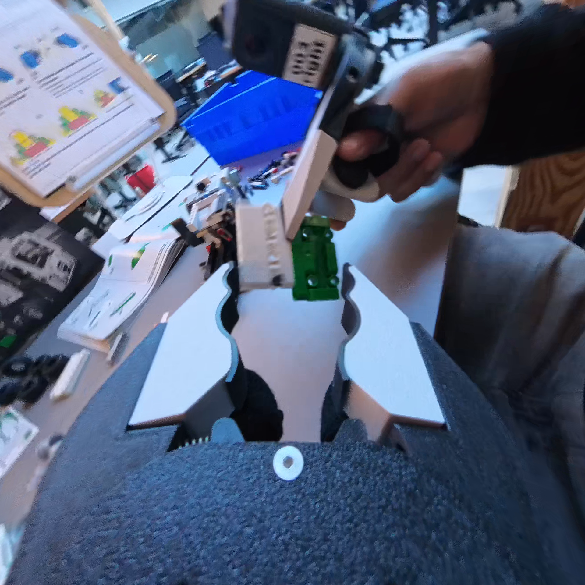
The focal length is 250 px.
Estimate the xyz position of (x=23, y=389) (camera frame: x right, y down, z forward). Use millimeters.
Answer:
(-338, 122, 309)

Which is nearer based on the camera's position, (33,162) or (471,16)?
(33,162)

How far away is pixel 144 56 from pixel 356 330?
6976 millimetres

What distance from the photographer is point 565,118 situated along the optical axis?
0.596 ft

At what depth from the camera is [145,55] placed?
4646 millimetres

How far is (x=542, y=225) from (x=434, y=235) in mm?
891

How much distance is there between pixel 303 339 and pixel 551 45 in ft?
0.871

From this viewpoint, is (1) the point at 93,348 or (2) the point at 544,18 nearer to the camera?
(2) the point at 544,18

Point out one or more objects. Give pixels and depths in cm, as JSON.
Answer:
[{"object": "blue bin", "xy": [253, 120], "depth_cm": 45.3}, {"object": "white beam", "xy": [69, 373], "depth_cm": 29.8}, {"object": "clipboard", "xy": [72, 95], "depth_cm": 44.9}]

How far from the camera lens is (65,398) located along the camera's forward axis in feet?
0.935

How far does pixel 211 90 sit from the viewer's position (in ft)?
8.458

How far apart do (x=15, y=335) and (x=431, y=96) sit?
62.5 centimetres

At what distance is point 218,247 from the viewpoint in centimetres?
31.2

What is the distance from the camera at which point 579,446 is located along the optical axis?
0.174 m

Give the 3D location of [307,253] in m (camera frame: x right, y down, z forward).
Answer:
(0.010, -0.024, 0.152)

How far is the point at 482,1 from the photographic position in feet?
7.178

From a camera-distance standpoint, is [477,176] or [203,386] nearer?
[203,386]

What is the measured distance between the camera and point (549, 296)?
0.265 metres
